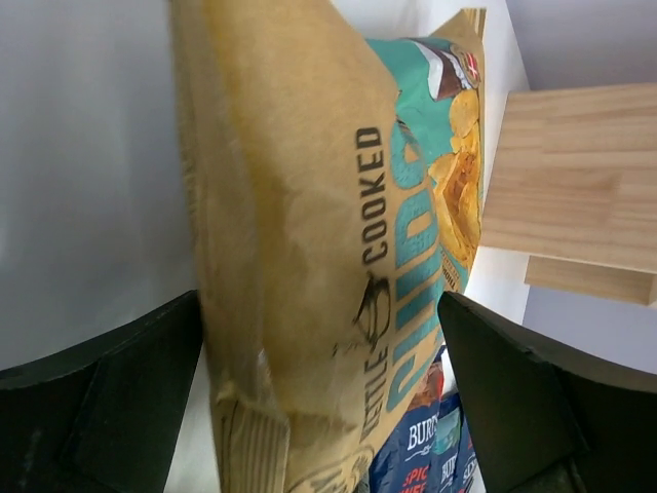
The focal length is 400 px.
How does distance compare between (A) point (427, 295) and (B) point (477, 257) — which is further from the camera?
(B) point (477, 257)

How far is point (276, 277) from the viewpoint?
99mm

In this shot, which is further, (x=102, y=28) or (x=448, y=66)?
(x=448, y=66)

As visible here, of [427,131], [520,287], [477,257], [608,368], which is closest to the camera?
[608,368]

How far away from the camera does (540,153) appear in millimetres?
470

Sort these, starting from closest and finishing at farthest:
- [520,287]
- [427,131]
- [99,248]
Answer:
[99,248], [427,131], [520,287]

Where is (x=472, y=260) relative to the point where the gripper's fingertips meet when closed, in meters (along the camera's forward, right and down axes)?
(0.086, 0.086, -0.013)

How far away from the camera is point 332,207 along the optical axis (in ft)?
0.331

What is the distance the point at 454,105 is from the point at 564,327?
0.847 meters

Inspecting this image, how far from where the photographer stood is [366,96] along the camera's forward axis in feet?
0.346

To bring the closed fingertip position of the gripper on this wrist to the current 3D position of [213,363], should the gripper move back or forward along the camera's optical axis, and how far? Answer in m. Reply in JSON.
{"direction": "back", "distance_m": 0.027}

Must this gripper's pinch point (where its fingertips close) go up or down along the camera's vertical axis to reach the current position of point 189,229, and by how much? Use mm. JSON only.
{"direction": "up", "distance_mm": 28}

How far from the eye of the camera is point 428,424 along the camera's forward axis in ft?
1.146

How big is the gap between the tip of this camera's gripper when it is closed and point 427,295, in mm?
38

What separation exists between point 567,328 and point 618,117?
586 millimetres

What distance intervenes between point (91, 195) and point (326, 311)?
0.287ft

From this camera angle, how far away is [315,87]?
0.090 m

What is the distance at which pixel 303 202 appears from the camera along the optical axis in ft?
0.311

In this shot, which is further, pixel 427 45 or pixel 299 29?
pixel 427 45

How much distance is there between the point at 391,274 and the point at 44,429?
3.65 inches

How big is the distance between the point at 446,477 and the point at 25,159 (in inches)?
18.31

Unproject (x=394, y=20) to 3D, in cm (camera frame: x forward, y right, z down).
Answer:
(26.4, 4.3, -15.3)

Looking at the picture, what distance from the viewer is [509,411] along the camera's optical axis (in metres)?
0.096

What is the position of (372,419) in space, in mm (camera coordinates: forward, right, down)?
(138, 15, 59)

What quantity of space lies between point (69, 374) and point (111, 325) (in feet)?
0.247

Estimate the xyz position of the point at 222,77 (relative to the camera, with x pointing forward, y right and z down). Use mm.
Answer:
(78, -21, -34)

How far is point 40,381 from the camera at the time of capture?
2.65 inches
